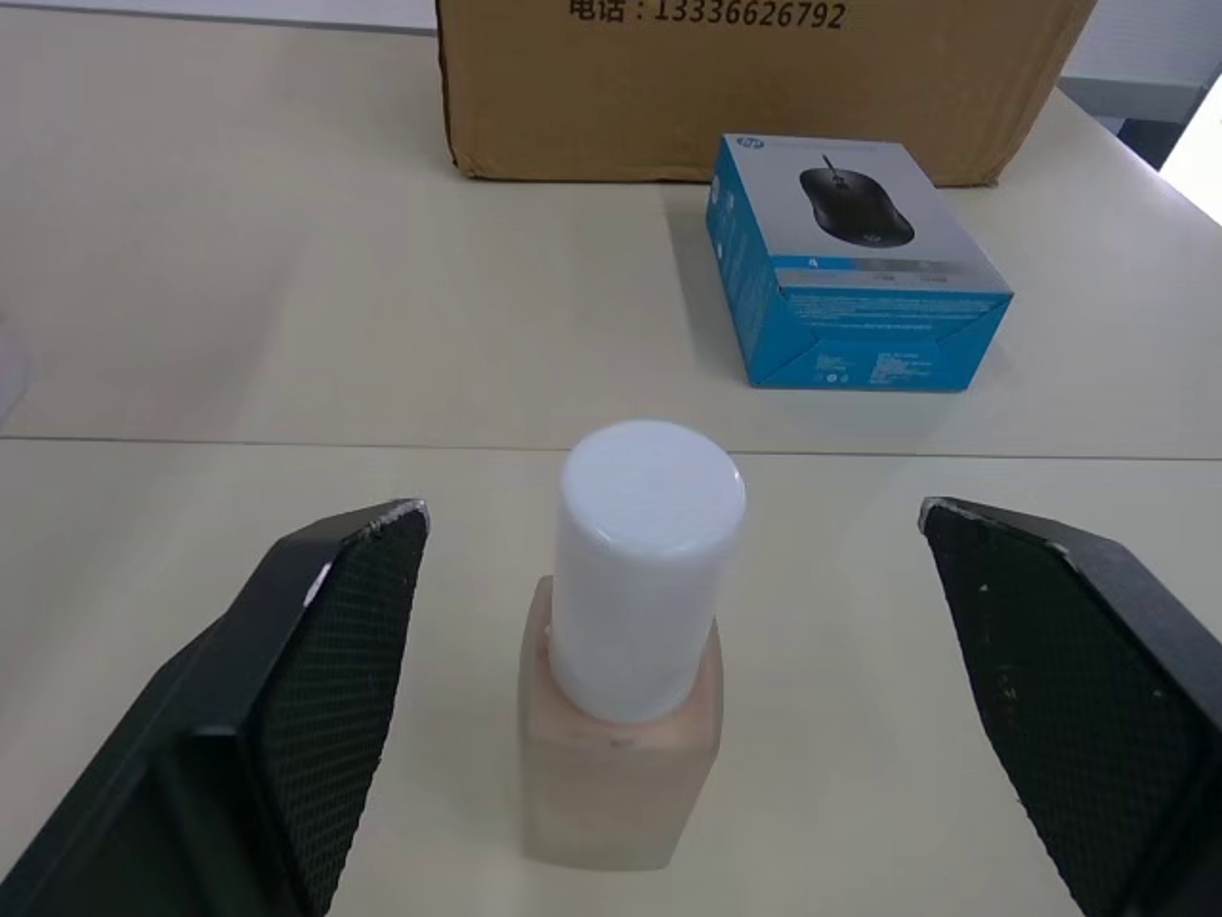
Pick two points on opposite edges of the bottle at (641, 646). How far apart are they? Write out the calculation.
Real size ~ 3.6 cm
Edge pixels: (523, 634), (720, 655)
Apparent size = sqrt((720 - 523)**2 + (655 - 634)**2) = 198 px
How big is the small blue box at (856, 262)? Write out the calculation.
Real size ~ 10.5 cm
Edge pixels: (717, 260), (990, 265)
Apparent size = sqrt((990 - 717)**2 + (265 - 260)**2) = 273 px
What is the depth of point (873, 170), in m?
0.310
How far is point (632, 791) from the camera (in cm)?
13.3
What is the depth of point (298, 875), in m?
0.064
